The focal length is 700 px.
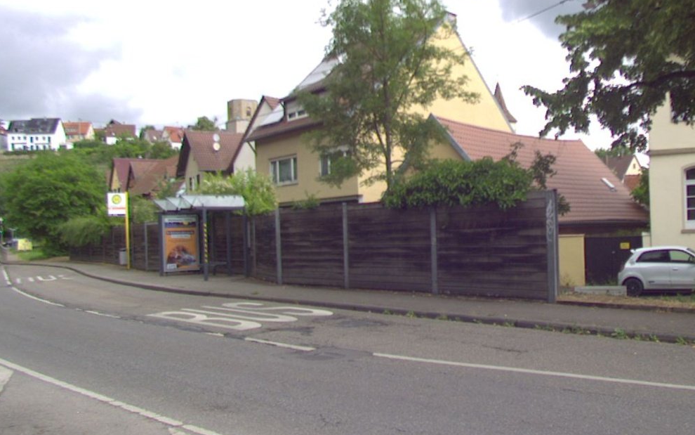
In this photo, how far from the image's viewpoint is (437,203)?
14780mm

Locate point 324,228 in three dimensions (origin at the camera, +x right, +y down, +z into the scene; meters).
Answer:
(-0.55, 0.26, 18.05)

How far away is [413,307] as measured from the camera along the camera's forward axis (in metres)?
13.3

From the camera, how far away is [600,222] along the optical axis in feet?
96.8

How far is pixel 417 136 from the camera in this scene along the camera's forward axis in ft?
57.3

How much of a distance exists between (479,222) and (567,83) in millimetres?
3818

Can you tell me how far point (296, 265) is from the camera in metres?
19.1

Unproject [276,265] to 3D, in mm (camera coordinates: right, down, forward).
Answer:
(-1978, 1342, 20058)

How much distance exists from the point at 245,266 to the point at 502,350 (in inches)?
648

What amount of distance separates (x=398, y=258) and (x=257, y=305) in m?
3.34

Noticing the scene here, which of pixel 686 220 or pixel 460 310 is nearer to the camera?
pixel 460 310

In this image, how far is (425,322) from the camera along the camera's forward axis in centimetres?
1193

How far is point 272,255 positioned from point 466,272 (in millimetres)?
7621

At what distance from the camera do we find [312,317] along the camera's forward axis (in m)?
13.4

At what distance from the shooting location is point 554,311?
38.1 ft

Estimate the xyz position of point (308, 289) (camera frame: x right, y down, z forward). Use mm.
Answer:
(-993, 1822, 18508)

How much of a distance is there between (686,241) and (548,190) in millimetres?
13240

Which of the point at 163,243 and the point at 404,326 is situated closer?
the point at 404,326

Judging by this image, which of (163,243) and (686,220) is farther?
(163,243)

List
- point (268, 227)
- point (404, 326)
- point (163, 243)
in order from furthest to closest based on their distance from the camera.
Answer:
1. point (163, 243)
2. point (268, 227)
3. point (404, 326)

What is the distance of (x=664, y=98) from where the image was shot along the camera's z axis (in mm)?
13917

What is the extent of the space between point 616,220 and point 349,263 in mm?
18133

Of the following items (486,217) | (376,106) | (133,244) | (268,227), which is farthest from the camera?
(133,244)
